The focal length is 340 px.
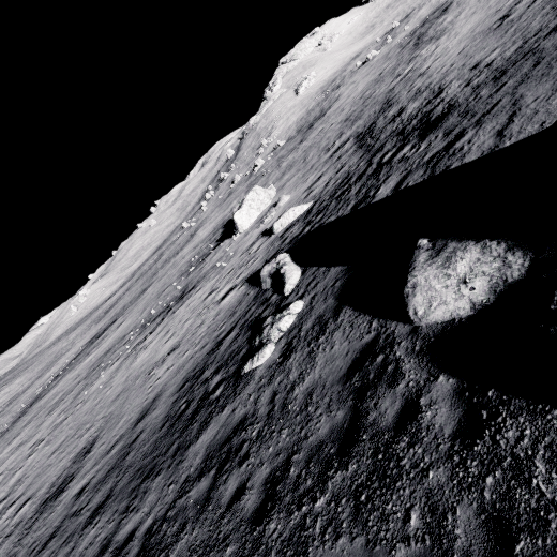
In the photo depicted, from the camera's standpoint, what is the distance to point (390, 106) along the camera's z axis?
27.7m

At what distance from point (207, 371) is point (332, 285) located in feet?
21.0

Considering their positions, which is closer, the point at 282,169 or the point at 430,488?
the point at 430,488

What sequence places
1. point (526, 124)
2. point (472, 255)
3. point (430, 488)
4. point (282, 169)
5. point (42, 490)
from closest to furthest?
point (430, 488) → point (472, 255) → point (526, 124) → point (42, 490) → point (282, 169)

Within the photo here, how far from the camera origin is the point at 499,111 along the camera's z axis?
11.9 meters

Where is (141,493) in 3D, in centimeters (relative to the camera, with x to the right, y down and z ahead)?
(-410, 636, 1040)

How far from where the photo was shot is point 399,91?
29.8 metres

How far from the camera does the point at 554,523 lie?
11.9 ft

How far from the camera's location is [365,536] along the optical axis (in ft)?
16.0

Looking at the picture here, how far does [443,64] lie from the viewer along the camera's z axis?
83.0 feet

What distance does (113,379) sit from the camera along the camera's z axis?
23.9 meters

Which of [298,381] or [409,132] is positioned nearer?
[298,381]

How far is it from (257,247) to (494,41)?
19072mm

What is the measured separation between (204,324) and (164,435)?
7.66m

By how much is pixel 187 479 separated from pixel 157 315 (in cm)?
2219

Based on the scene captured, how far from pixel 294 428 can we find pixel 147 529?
4879 millimetres

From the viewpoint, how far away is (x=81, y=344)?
5101 centimetres

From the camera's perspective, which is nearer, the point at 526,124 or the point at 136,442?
the point at 526,124

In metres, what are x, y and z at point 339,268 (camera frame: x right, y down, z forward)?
(2.04, -0.39, 11.90)

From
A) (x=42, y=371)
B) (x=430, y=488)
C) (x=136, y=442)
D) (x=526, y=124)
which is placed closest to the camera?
(x=430, y=488)

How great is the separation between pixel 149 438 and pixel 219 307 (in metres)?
8.07

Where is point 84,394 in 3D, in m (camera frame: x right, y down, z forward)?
(-15.09, 8.92, 26.26)

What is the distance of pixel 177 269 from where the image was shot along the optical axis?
4276cm
